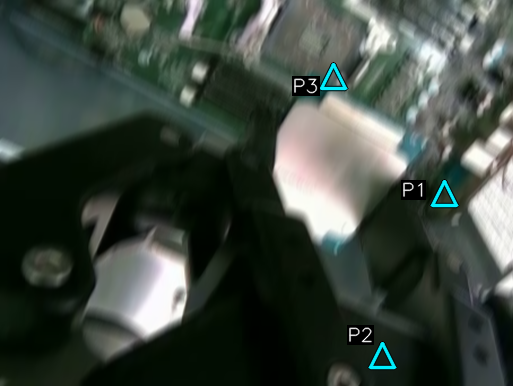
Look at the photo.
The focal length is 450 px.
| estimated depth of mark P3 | 32.8 centimeters. |
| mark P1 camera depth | 36.0 centimeters. |
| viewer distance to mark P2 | 7.7 centimeters. |
